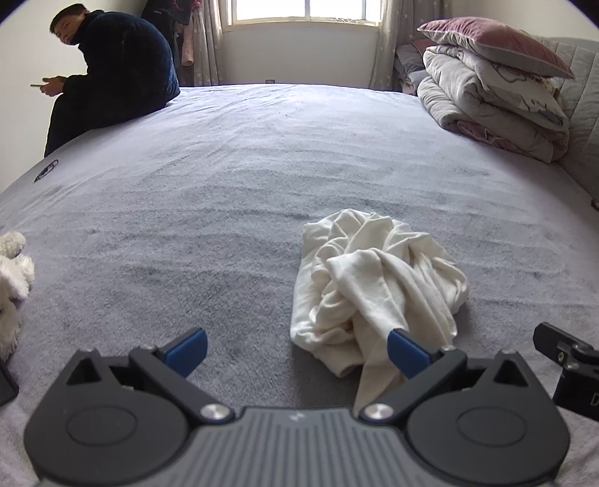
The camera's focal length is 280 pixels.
By my estimate, point (115, 163) is 20 inches from the camera.
Point (198, 212) has a depth from the camera of 14 inches.
Relative to the camera, point (339, 194) sits at a depth of 16 inches.
Measured from the camera, point (129, 365) is 3 inches away.
